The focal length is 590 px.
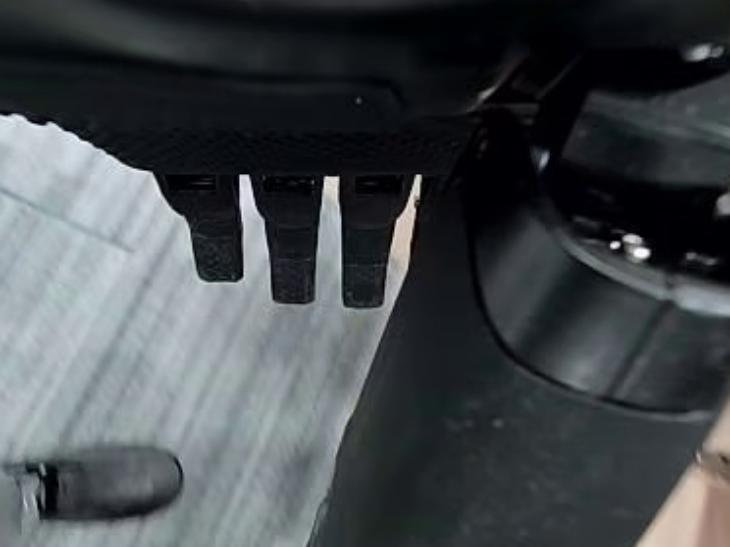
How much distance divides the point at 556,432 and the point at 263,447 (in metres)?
0.524

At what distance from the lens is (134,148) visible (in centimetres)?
7.9

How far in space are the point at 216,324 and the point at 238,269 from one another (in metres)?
0.391

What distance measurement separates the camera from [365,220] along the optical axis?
0.460 feet

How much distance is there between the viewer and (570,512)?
0.061 metres

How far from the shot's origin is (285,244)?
0.173 metres

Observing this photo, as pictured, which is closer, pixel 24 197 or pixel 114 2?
pixel 114 2

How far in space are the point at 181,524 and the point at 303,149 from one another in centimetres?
52.0

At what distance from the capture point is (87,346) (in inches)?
20.50

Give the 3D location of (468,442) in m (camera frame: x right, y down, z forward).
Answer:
(0.010, 0.017, 0.061)

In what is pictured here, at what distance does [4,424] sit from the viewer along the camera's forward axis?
1.605 ft

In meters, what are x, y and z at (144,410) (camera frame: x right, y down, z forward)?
(-0.199, 0.123, 0.523)

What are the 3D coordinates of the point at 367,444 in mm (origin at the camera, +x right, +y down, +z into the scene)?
(0, 21, 71)

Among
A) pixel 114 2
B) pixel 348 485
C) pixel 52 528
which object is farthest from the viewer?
pixel 52 528

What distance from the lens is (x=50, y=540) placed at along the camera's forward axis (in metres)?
0.483

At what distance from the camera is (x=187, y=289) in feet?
1.817

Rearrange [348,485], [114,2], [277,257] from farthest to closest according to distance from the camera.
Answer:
[277,257] > [348,485] > [114,2]

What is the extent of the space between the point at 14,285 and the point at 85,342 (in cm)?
8.0

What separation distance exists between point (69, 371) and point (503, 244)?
54.0 cm

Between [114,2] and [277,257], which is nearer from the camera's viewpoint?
[114,2]

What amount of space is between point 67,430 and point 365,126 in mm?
533

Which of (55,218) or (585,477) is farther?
(55,218)

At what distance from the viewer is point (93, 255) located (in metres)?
0.537
